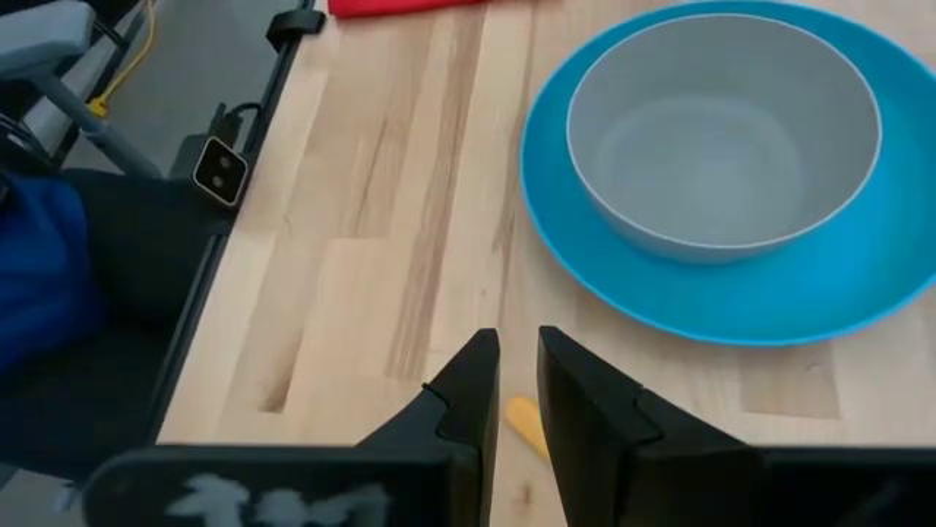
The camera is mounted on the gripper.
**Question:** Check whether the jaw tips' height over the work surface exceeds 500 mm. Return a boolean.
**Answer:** false

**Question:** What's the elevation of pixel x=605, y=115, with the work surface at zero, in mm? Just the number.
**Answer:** 31

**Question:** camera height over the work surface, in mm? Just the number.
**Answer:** 291

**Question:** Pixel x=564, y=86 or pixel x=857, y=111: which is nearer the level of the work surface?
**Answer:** pixel x=564, y=86

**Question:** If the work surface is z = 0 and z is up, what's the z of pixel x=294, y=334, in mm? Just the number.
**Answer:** 0

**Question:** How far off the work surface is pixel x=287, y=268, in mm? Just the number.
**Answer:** 0

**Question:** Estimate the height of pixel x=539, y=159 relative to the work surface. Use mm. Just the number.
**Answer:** 26

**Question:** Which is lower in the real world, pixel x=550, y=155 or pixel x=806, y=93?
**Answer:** pixel x=550, y=155

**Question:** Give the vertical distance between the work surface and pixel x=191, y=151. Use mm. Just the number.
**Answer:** 49

